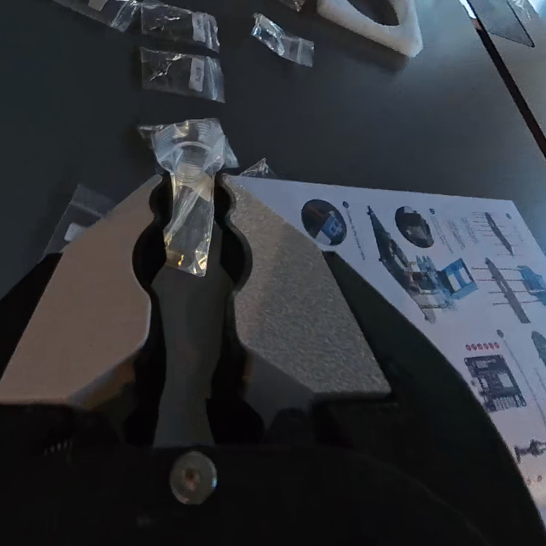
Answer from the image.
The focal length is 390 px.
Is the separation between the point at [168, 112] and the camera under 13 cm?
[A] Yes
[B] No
B

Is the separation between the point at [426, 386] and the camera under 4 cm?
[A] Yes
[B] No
B

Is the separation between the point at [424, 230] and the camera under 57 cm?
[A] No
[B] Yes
B

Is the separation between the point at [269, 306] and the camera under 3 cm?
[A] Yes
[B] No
B

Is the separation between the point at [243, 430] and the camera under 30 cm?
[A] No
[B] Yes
B

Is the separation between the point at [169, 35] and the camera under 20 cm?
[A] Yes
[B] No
B

